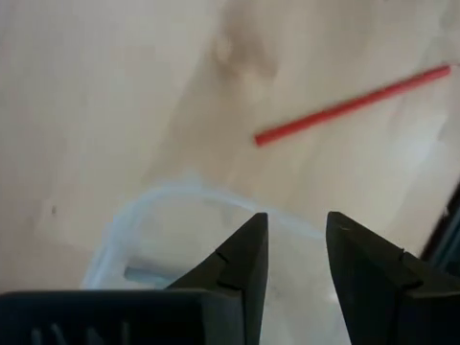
In the gripper's forward direction, the gap from the tips to the red pencil at (354, 103) measures 5.0 in.
Aligning the TCP with the red pencil at (354, 103) requires a shift to the right.
To line the gripper up with the red pencil at (354, 103) in its own frame, it must move 1.1 in up.
